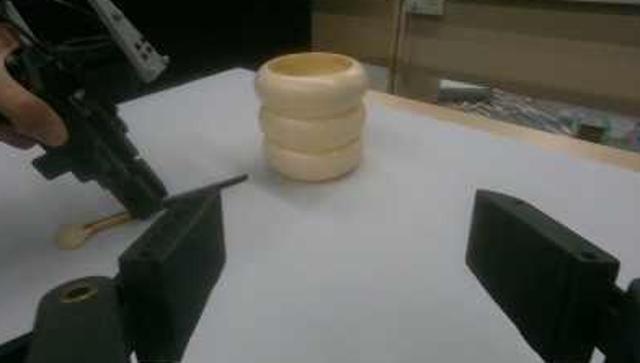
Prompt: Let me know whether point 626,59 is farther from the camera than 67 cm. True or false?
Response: true

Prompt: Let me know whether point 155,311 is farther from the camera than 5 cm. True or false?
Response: true

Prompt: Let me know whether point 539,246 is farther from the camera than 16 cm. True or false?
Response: false

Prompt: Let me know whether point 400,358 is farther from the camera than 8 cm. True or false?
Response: true

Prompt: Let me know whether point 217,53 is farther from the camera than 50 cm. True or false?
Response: true

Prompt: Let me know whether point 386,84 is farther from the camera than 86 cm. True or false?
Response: true

